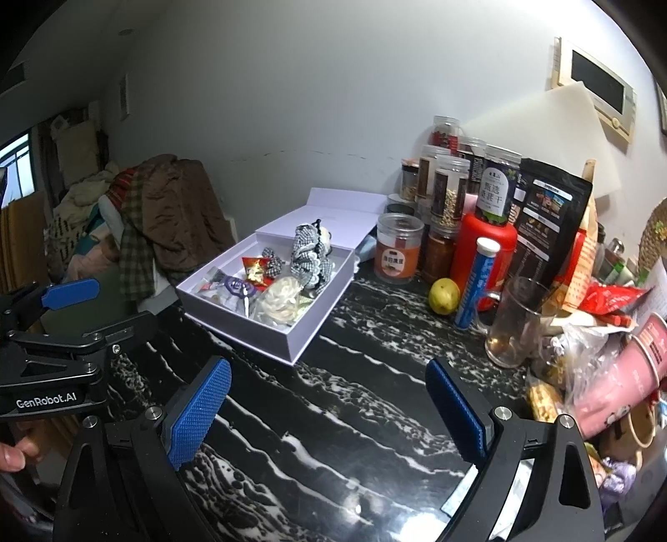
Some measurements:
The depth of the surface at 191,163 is 83.5 cm.
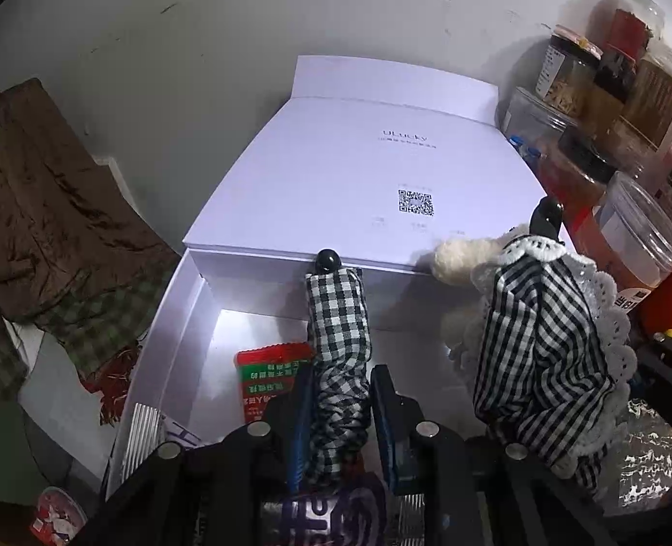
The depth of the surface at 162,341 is 11.2 cm.
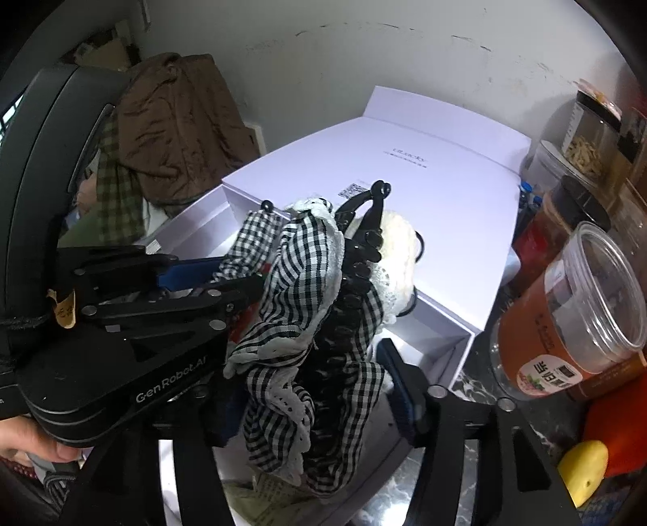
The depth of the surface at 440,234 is 14.2 cm.
